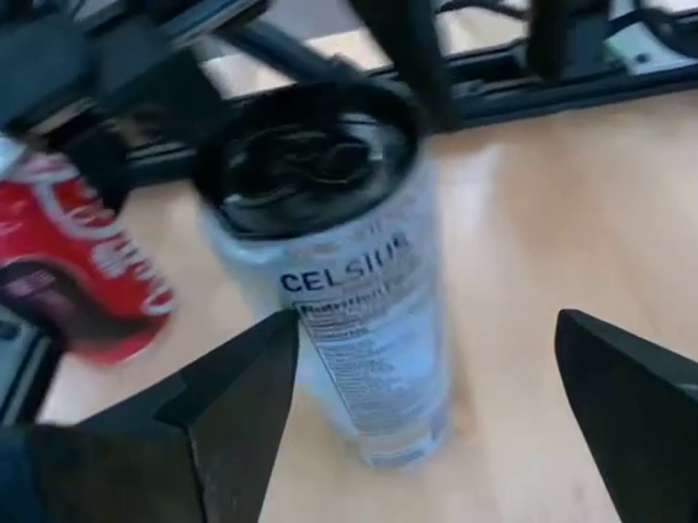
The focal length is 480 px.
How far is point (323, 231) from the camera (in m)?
0.10
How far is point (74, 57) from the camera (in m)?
0.12
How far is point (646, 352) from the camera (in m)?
0.09
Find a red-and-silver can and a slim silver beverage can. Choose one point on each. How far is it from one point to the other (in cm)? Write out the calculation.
Red-and-silver can: pixel (19, 225), depth ≈ 19.4 cm
Slim silver beverage can: pixel (316, 188), depth ≈ 10.9 cm
Offset across the image ≈ 13.5 cm
Depth offset = 19.4 − 10.9 = 8.5 cm
Distance = √(offset across the image² + depth offset²) = √(13.5² + 8.5²) = 16.0 cm
